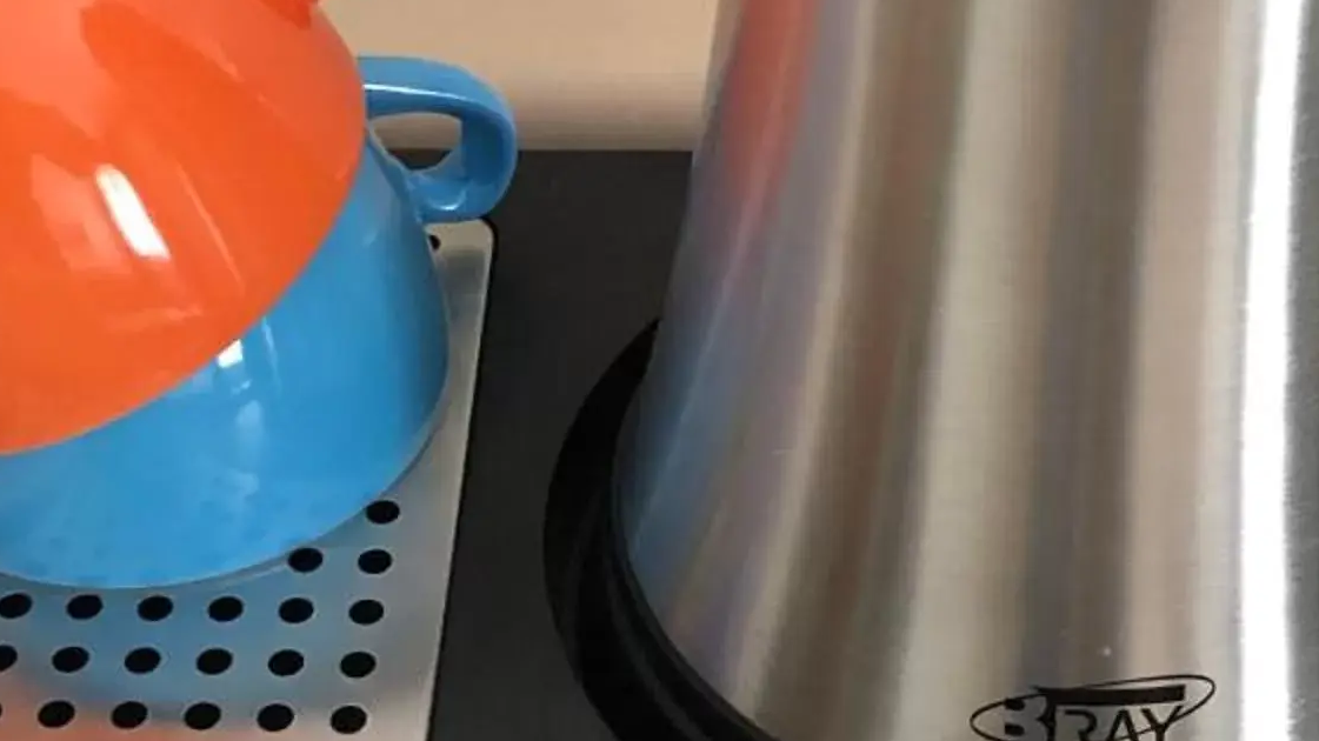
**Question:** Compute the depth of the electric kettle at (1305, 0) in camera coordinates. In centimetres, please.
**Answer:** 46.0

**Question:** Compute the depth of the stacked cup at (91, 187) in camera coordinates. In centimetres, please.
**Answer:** 51.5

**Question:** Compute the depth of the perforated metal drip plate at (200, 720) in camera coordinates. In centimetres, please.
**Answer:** 54.6

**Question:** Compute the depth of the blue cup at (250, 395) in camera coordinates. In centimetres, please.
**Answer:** 54.4

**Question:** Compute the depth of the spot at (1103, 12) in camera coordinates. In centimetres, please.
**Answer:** 45.7

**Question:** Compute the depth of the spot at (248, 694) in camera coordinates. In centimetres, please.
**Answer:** 55.0

